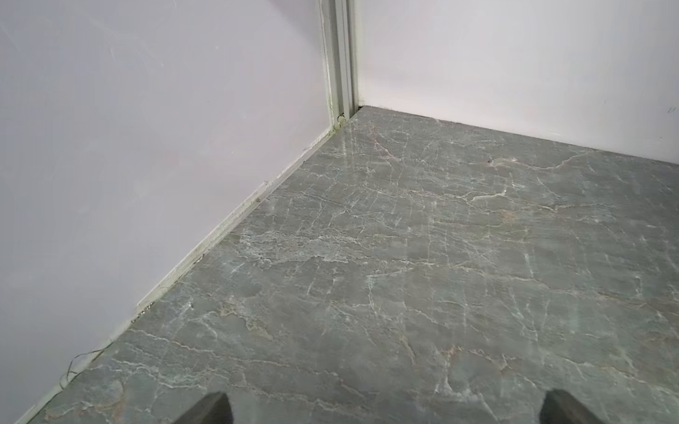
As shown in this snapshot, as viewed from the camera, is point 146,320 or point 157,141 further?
point 157,141

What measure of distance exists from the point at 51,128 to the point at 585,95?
0.484 meters

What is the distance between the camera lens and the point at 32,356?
0.691 ft

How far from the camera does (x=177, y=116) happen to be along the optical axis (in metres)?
0.276

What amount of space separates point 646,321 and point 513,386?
108mm

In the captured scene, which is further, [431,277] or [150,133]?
[150,133]

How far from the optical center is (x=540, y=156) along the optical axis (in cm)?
33.3

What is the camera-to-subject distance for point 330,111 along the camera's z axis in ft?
1.508

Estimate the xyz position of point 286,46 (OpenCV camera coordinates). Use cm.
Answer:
(-5.5, -16.8, 36.8)

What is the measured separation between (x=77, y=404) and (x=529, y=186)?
0.379 meters

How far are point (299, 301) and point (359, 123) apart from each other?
26.5cm

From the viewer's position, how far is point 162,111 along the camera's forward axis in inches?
10.47

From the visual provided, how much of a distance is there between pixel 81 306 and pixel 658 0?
0.544m

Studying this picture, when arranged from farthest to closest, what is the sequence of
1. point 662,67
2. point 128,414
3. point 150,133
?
1. point 662,67
2. point 150,133
3. point 128,414

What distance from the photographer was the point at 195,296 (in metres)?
0.247

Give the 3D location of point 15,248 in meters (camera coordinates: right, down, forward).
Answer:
(-0.181, 0.021, 0.203)

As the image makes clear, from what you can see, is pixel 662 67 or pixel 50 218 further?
pixel 662 67

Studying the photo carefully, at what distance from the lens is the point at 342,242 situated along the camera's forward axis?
270 mm

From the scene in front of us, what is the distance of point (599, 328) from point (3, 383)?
1.189 feet

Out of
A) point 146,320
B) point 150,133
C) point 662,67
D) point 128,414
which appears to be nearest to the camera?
point 128,414

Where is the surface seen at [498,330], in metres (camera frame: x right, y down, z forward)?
(0.106, 0.073, 0.194)

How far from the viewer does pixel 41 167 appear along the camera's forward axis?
20.9 cm

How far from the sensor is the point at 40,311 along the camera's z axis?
21.4 cm
